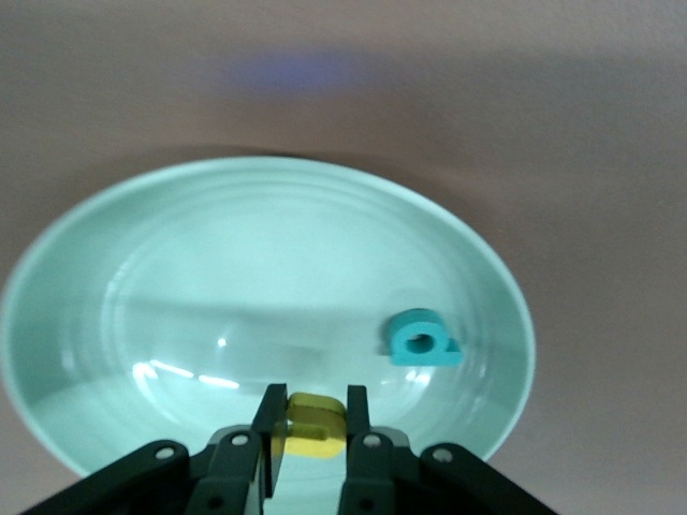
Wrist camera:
what is distance between point 380,275 and the green plate at 214,268
(in meters) Digits only.
=> 0.063
Find the distance between the yellow letter at 313,439 and the camera. (in meters) Digits only.
=> 0.140
Tell me how far into the scene point 530,58 sits, measured from the camera. (in meters) Digits only.
=> 0.127
Estimate depth: the green plate at 214,268. (in meters) Digits only.
=> 0.156
Point 38,371 is how far from the camera, in meters? Digits only.
=> 0.156
Kindly provide the distance between point 38,371 and the yellow letter at 313,439. (in meters) Digits only.
=> 0.109
Depth comparison between point 170,359 and point 297,405: which is farther?
=> point 170,359
distance point 170,359 and point 539,206
(in meters) Digits only.
=> 0.161
